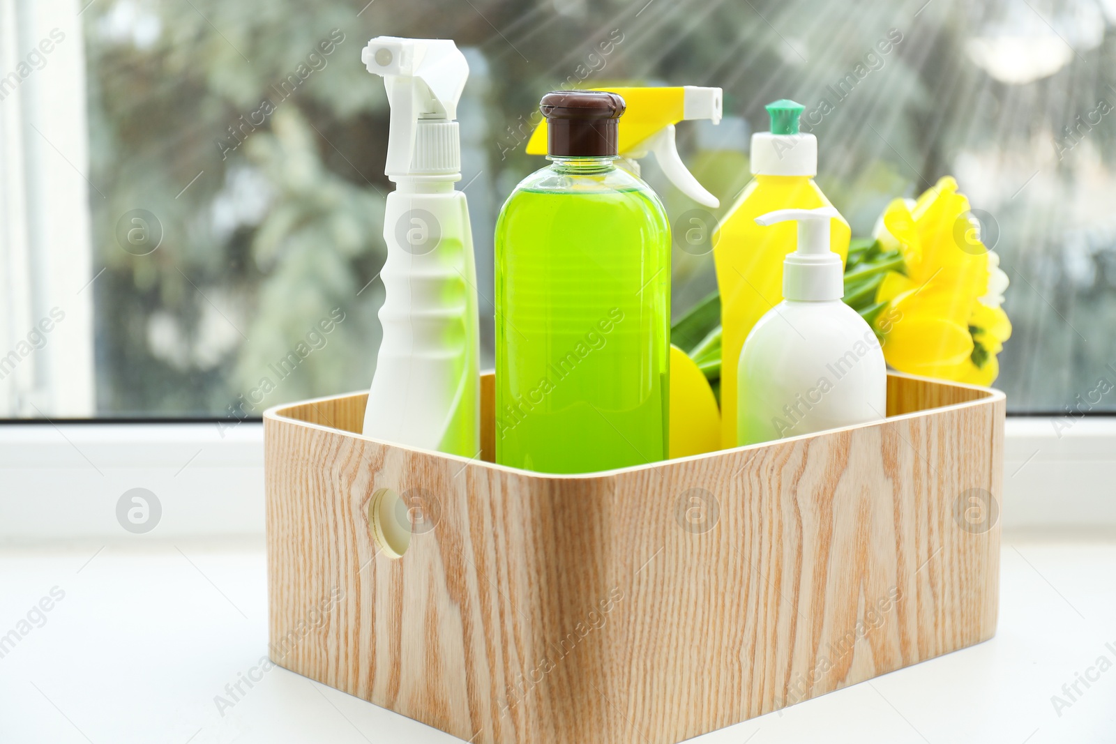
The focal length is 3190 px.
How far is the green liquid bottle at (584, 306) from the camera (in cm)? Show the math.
Edges: (581, 90), (581, 472)
Physical span ≈ 20.0 cm
Span in the image = 472 - 90 = 382 px
Distance = focal length · physical span / span in the image = 3190 · 20.0 / 382 = 167.0 cm
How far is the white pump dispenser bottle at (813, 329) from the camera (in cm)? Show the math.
Edges: (816, 209), (814, 432)
Physical span ≈ 11.9 cm
Span in the image = √((816 - 814)² + (432 - 209)²) = 223 px
Distance = focal length · physical span / span in the image = 3190 · 11.9 / 223 = 170.2 cm
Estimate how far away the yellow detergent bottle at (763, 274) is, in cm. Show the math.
Edges: (791, 101), (726, 447)
Physical span ≈ 19.7 cm
Span in the image = √((791 - 726)² + (447 - 101)²) = 352 px
Distance = focal length · physical span / span in the image = 3190 · 19.7 / 352 = 178.5 cm
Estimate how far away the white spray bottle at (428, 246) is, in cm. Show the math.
Edges: (420, 39), (422, 448)
Physical span ≈ 21.6 cm
Span in the image = √((422 - 420)² + (448 - 39)²) = 409 px
Distance = focal length · physical span / span in the image = 3190 · 21.6 / 409 = 168.5 cm
